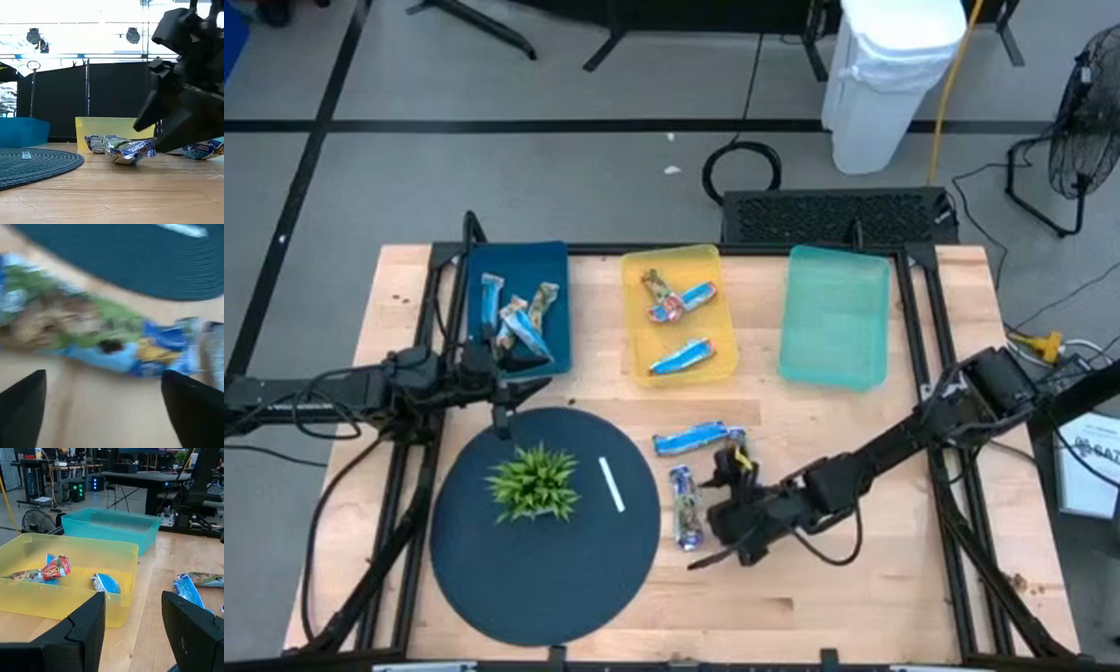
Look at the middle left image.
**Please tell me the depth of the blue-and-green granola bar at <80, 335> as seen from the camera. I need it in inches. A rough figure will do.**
4

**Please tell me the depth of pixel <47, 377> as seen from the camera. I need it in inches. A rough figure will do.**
4

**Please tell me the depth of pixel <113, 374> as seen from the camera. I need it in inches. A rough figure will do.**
5

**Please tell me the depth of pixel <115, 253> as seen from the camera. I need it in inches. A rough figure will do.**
6

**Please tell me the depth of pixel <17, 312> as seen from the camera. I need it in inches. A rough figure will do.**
3

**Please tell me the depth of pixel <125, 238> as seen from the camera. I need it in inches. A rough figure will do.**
7

